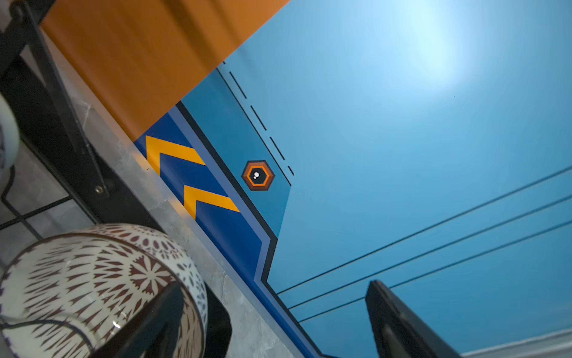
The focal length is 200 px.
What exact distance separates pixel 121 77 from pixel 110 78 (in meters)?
0.02

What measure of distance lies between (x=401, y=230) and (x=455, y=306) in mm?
164

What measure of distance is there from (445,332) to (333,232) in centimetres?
26.2

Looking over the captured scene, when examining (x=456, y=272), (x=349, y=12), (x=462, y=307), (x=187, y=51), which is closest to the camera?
(x=349, y=12)

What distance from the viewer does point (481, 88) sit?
23.3 cm

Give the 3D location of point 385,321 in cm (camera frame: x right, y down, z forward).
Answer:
(4.1, 5.5, 8.7)

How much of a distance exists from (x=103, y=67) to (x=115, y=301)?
0.27m

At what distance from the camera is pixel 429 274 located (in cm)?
32.3

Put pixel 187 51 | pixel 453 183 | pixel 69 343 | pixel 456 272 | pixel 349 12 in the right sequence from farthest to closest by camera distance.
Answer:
1. pixel 456 272
2. pixel 453 183
3. pixel 187 51
4. pixel 349 12
5. pixel 69 343

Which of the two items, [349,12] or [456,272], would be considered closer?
[349,12]

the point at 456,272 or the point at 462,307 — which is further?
the point at 462,307

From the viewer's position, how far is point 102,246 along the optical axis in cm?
13.9

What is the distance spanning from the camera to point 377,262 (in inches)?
12.76

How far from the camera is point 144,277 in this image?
6.22 inches

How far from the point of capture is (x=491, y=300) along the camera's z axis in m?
0.33

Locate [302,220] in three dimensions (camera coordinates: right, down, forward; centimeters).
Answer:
(2.5, 5.8, 31.1)

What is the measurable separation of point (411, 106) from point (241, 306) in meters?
0.34

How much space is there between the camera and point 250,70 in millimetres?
245

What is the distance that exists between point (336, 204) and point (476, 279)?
0.24 meters

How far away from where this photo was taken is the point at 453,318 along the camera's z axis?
347mm

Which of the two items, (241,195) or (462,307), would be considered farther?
(462,307)

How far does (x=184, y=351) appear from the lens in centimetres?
12.7

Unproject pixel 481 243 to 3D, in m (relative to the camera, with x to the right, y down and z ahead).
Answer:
(0.274, 0.084, 0.297)
